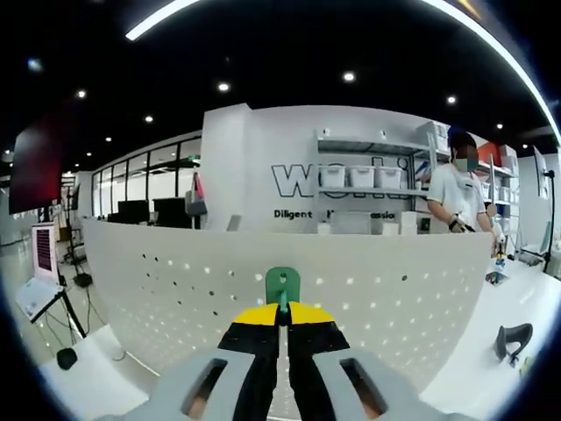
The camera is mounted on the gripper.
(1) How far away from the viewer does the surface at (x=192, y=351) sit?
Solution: 19 centimetres
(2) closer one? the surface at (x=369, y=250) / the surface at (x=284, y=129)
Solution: the surface at (x=369, y=250)
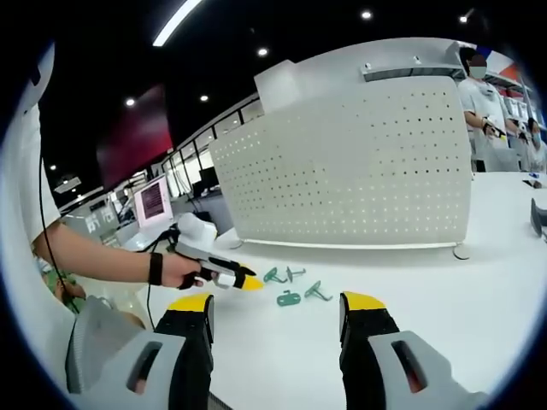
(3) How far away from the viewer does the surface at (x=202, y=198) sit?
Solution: 266 centimetres
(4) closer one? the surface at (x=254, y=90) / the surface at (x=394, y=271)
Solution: the surface at (x=394, y=271)
